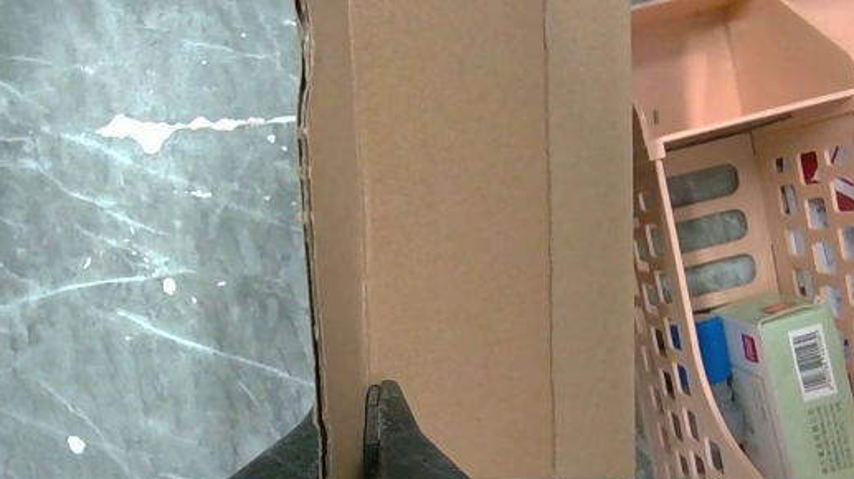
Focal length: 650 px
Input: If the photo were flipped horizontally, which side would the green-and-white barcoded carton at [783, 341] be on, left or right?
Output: left
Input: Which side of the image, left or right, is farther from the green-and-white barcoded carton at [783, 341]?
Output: left
